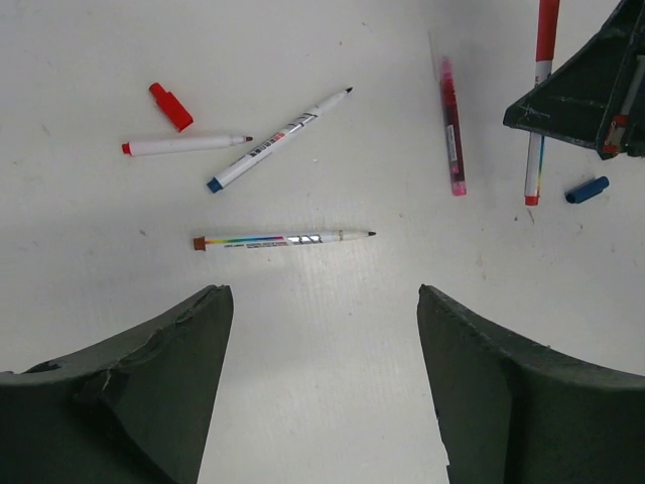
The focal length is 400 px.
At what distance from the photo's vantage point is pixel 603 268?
1.213 ft

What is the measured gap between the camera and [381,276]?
315mm

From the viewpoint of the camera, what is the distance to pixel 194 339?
0.353ft

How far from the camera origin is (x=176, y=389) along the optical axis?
96mm

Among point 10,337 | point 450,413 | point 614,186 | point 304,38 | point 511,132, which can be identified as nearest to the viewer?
point 450,413

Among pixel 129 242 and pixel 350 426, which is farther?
pixel 350 426

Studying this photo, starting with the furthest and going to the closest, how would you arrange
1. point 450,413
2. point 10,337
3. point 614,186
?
point 614,186 → point 10,337 → point 450,413

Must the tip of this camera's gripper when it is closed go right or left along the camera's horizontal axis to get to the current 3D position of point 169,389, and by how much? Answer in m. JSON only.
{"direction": "left", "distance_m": 0.036}

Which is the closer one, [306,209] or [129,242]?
[129,242]

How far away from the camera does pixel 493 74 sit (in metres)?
0.346

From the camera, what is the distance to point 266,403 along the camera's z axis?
0.290 metres

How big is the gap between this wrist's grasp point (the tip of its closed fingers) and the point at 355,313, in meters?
0.165

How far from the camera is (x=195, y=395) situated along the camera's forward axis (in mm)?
109

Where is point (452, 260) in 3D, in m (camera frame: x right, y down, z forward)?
(0.108, 0.012, 0.331)

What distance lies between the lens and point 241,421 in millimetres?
285

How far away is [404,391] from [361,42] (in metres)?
0.283

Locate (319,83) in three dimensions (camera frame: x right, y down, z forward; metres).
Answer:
(-0.002, -0.127, 0.307)

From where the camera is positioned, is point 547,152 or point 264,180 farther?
point 547,152

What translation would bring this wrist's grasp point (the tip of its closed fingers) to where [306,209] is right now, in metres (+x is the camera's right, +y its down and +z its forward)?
(-0.012, -0.046, 0.152)

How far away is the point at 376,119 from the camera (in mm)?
317

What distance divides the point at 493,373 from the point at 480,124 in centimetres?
30.8

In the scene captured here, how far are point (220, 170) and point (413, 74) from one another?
17.9cm

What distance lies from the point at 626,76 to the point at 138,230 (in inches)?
11.98

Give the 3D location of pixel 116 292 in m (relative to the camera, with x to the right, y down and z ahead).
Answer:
(-0.141, 0.032, 0.267)

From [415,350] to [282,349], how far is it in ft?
0.357

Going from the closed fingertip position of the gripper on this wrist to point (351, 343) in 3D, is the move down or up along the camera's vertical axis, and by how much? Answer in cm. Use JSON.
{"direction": "down", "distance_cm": 5.8}
